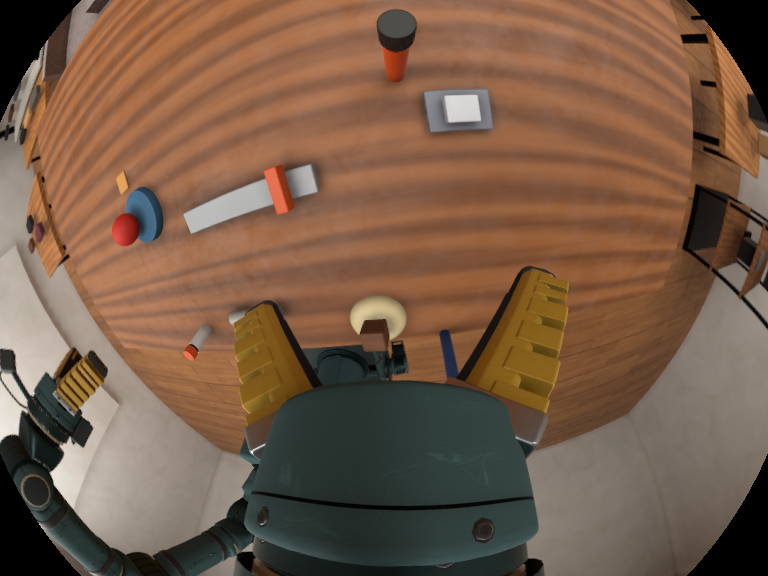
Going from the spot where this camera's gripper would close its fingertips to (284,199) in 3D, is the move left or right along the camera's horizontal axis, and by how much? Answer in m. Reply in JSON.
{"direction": "left", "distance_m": 0.115}

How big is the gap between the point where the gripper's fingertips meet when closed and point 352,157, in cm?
21.4

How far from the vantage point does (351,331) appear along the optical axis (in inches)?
15.85

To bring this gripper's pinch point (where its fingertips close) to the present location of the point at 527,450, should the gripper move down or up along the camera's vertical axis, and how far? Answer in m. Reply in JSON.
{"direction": "down", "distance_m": 0.025}

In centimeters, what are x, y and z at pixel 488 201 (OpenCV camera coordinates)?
(12.7, -10.5, 27.7)

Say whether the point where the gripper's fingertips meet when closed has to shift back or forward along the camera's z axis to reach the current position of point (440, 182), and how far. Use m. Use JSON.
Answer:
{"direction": "forward", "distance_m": 0.151}

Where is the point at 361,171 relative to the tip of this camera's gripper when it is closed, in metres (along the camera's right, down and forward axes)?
(-0.031, -0.143, 0.148)

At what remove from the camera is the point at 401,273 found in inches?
13.34

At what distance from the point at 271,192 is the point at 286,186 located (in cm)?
1.9

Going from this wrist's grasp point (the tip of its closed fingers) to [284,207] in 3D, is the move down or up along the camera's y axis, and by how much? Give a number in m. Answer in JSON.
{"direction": "up", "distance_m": 0.100}

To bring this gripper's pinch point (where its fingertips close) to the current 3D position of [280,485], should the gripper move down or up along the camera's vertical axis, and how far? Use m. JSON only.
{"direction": "down", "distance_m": 0.023}

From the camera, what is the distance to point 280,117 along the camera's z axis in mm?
227

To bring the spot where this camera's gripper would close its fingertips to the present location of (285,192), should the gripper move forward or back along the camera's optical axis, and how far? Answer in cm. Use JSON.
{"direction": "forward", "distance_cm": 13.4}

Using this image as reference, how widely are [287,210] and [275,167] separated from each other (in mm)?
51

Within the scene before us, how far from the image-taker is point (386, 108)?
8.80 inches

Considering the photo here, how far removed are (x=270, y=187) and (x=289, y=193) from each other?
1.00 inches

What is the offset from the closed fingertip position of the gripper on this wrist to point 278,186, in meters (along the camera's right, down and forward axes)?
(-0.120, -0.120, 0.124)

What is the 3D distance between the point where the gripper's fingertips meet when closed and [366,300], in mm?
242

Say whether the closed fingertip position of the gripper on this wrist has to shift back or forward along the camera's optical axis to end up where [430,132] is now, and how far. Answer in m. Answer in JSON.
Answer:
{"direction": "forward", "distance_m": 0.111}

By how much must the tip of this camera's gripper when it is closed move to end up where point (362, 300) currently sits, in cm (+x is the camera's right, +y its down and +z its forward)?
(-3.7, 0.7, 24.3)
